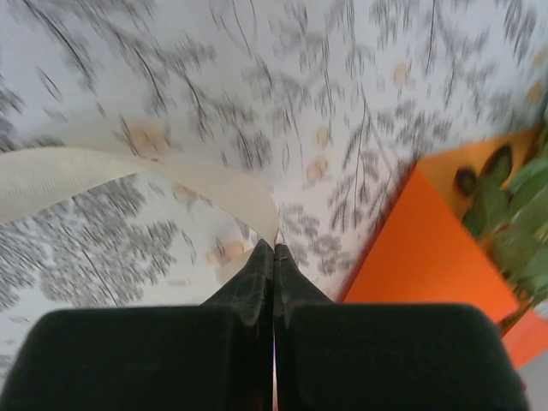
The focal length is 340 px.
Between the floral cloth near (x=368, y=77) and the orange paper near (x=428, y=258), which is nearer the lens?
floral cloth

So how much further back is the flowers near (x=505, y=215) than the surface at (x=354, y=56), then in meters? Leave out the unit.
0.078

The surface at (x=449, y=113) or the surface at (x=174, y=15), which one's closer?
surface at (x=174, y=15)

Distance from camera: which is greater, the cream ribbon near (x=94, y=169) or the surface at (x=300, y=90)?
surface at (x=300, y=90)

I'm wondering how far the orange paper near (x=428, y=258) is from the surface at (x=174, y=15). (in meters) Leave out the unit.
0.189

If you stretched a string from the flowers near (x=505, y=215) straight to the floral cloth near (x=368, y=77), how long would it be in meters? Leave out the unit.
0.154

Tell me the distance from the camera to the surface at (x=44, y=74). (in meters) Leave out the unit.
0.108

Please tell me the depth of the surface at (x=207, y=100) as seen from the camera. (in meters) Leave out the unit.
0.137

